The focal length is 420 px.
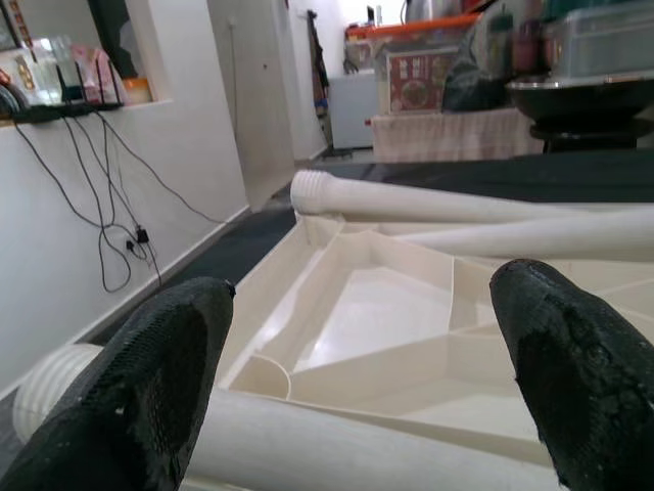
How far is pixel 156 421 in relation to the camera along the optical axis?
2.59 inches

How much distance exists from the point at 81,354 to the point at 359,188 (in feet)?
0.84

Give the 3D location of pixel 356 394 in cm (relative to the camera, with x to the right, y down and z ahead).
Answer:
(1.4, 8.3, 22.3)

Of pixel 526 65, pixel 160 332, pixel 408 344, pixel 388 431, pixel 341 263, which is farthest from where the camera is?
pixel 526 65

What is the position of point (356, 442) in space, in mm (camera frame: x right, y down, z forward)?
(11, 82, 168)

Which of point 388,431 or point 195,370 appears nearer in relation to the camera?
point 195,370

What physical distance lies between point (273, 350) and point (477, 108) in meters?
1.15

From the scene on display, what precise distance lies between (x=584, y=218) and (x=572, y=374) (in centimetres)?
28.7

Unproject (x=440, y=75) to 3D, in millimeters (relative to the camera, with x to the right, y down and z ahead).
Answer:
(327, -488, 1207)

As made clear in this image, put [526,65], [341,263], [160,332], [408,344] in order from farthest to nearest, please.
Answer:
[526,65], [341,263], [408,344], [160,332]

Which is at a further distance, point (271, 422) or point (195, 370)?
point (271, 422)

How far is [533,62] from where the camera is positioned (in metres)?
1.15

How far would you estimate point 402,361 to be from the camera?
0.23m

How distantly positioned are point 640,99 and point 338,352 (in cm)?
94.7

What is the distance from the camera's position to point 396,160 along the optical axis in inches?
52.53

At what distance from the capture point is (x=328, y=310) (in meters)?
0.30

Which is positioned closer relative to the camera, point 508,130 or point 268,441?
point 268,441

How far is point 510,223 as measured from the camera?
32.3cm

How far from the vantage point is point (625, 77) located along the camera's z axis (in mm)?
827

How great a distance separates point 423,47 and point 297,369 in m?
1.20

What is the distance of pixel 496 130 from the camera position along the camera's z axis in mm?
1197

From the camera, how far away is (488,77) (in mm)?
1165

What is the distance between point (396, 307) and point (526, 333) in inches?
8.48
